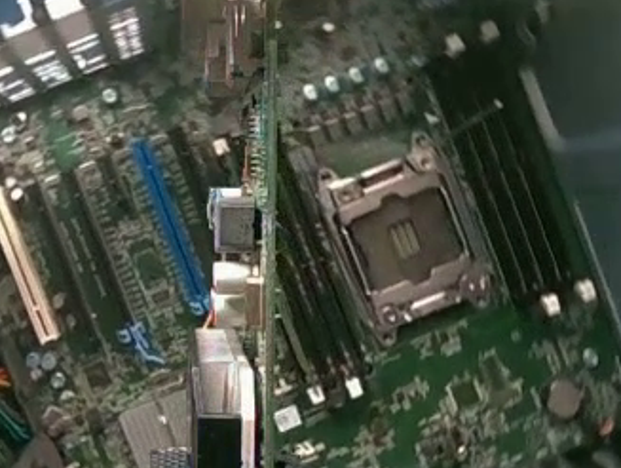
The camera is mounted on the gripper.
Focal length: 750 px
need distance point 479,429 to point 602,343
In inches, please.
Roughly 3.3 inches in a straight line.
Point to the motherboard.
441,387
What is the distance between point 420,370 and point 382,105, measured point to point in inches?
Estimated: 5.7 inches.
